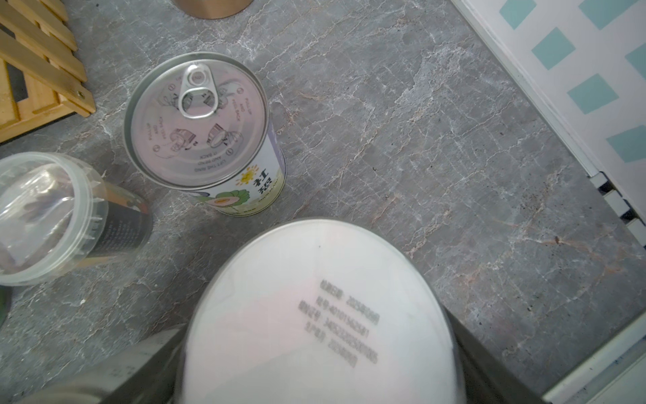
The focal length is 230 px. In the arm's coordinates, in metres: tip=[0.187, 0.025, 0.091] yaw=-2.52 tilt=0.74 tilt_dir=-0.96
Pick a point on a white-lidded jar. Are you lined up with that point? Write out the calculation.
White-lidded jar: pixel (308, 301)
Going straight down, the gripper lands at: (319, 324)
Gap right in the picture ~ -0.004 m
Gap up in the picture ~ 0.013 m
Picture right, in the arm's axes = (cos(yaw), sin(yaw)) = (cos(-2.52), sin(-2.52)) = (-0.813, -0.582)
Picture up, in the arm's axes = (-sin(yaw), cos(yaw)) = (0.582, -0.813)
Move = gap right * picture right + gap up * picture up = -0.004 * (-0.813, -0.582) + 0.013 * (0.582, -0.813) = (0.011, -0.008) m
Goal = tip + move = (0.187, 0.025) + (0.011, -0.008) = (0.198, 0.017) m
Length of the move = sqrt(0.011**2 + (-0.008)**2) = 0.014 m
Lined up (within 0.02 m)? 0.014 < 0.02, so yes
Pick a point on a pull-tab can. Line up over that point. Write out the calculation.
Pull-tab can: pixel (195, 123)
Going straight down, the gripper lands at: (319, 324)
Gap right in the picture ~ -0.067 m
Gap up in the picture ~ 0.091 m
Picture right, in the arm's axes = (cos(yaw), sin(yaw)) = (cos(-2.52), sin(-2.52)) = (-0.813, -0.582)
Picture up, in the arm's axes = (-sin(yaw), cos(yaw)) = (0.582, -0.813)
Move = gap right * picture right + gap up * picture up = -0.067 * (-0.813, -0.582) + 0.091 * (0.582, -0.813) = (0.107, -0.035) m
Goal = tip + move = (0.187, 0.025) + (0.107, -0.035) = (0.294, -0.010) m
Length of the move = sqrt(0.107**2 + (-0.035)**2) = 0.113 m
Lined up before moving (within 0.02 m)? 0.113 >= 0.02, so no
